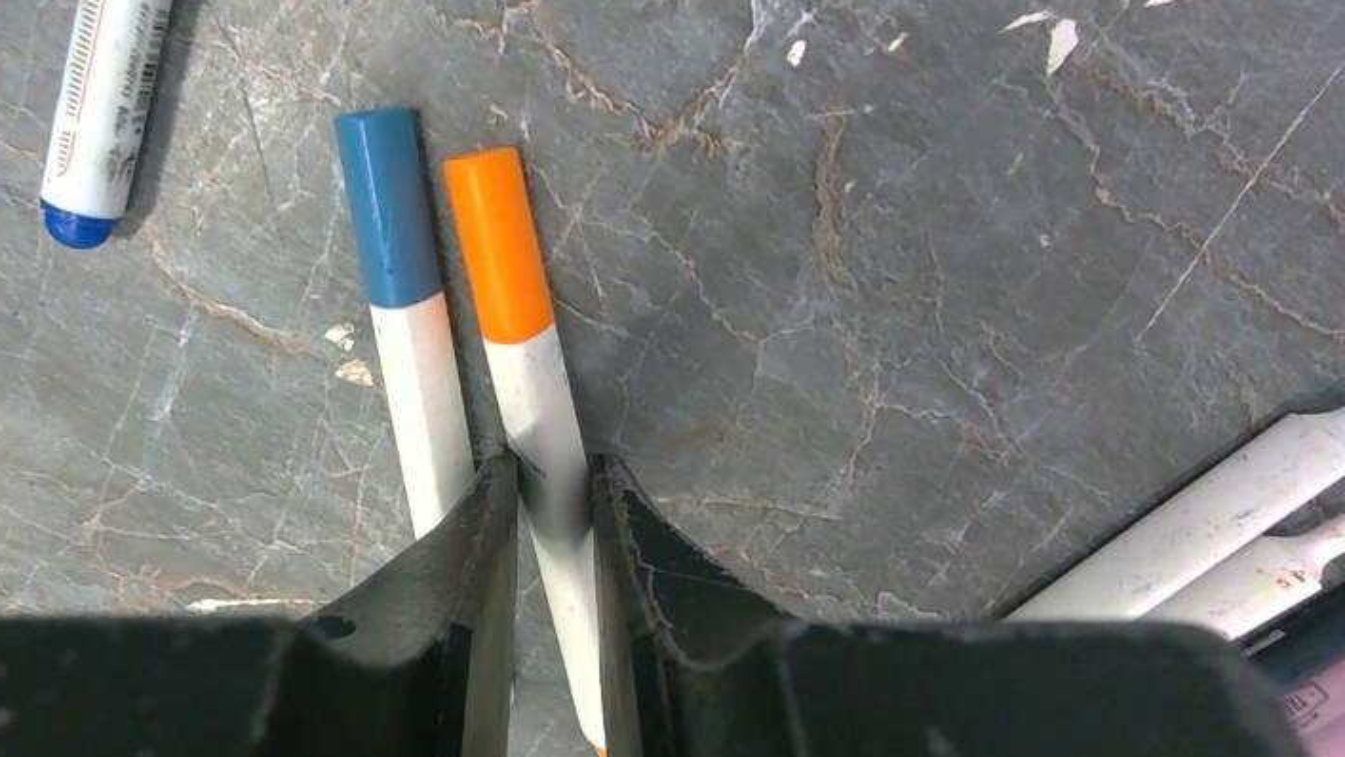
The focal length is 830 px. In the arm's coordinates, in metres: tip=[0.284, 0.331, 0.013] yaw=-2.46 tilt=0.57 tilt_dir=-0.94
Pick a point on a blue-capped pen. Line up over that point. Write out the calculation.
Blue-capped pen: pixel (389, 204)
Going straight down, the gripper lands at: (556, 469)
Gap right in the picture ≈ -0.026 m
Gap up in the picture ≈ 0.048 m
Picture right, in the arm's axes = (cos(yaw), sin(yaw)) = (cos(-2.46), sin(-2.46)) = (-0.777, -0.630)
Picture up, in the arm's axes = (-sin(yaw), cos(yaw)) = (0.630, -0.777)
Move = gap right × picture right + gap up × picture up = -0.026 × (-0.777, -0.630) + 0.048 × (0.630, -0.777) = (0.050, -0.021) m
Target = tip + move = (0.284, 0.331) + (0.050, -0.021) = (0.334, 0.310) m
Distance to move = √(0.050² + (-0.021)²) = 0.054 m
Lined up before the move (within 0.02 m)? 0.054 ≥ 0.02, so no
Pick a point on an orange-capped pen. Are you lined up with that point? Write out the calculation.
Orange-capped pen: pixel (499, 242)
Going straight down, the gripper lands at: (556, 469)
Gap right in the picture ≈ -0.009 m
Gap up in the picture ≈ 0.042 m
Picture right, in the arm's axes = (cos(yaw), sin(yaw)) = (cos(-2.46), sin(-2.46)) = (-0.777, -0.630)
Picture up, in the arm's axes = (-sin(yaw), cos(yaw)) = (0.630, -0.777)
Move = gap right × picture right + gap up × picture up = -0.009 × (-0.777, -0.630) + 0.042 × (0.630, -0.777) = (0.033, -0.027) m
Target = tip + move = (0.284, 0.331) + (0.033, -0.027) = (0.317, 0.304) m
Distance to move = √(0.033² + (-0.027)²) = 0.043 m
Lined up (within 0.02 m)? 0.043 ≥ 0.02, so no
